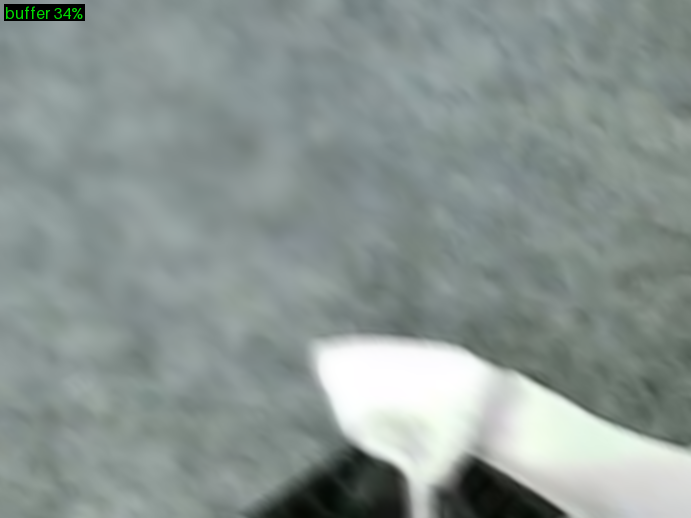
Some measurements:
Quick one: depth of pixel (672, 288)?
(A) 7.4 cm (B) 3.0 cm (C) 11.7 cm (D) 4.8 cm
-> C
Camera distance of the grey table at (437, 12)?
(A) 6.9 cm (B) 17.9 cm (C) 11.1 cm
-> C
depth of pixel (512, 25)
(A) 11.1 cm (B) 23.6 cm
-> A
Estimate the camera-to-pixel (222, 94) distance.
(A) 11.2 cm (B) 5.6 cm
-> A
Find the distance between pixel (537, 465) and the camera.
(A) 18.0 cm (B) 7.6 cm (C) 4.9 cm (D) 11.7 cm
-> D
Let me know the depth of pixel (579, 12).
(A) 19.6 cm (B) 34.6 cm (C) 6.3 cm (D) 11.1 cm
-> D
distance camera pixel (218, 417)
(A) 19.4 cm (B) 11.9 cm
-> B
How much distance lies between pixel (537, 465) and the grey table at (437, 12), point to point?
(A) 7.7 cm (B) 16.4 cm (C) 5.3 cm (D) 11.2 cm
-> C
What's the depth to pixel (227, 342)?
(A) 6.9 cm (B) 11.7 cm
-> B
